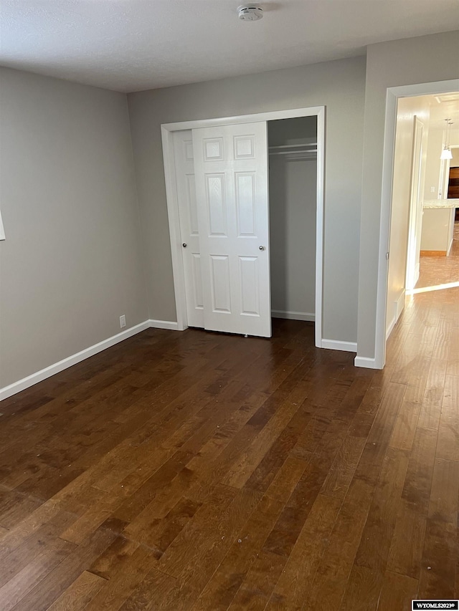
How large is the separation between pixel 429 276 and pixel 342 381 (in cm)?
426

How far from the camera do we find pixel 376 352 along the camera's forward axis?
370 cm

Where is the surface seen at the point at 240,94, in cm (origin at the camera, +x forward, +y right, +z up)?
(400, 10, 189)

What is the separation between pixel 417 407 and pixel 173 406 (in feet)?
5.64

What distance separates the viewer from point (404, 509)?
2.16 m

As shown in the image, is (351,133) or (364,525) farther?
(351,133)

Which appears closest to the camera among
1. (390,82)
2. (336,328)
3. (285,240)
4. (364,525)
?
(364,525)

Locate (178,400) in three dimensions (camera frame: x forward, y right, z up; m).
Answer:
(3.37, -0.39, -0.72)

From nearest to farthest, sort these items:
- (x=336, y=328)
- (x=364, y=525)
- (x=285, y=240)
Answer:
(x=364, y=525), (x=336, y=328), (x=285, y=240)

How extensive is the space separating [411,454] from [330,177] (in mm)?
2343

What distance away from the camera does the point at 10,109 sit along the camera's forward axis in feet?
11.1

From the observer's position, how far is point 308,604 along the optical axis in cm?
171

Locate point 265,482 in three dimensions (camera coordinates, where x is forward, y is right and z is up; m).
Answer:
(2.41, 0.19, -0.96)

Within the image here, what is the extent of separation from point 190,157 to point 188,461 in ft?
10.2

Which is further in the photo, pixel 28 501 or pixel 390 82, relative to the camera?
pixel 390 82

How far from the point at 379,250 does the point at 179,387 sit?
192 cm

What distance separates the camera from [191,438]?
287 centimetres

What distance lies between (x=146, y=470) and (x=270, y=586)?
1.02 meters

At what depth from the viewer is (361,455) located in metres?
2.60

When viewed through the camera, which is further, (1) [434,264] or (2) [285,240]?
(1) [434,264]

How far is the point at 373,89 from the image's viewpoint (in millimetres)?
3219

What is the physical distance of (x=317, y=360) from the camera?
13.0ft

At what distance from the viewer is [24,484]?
250cm
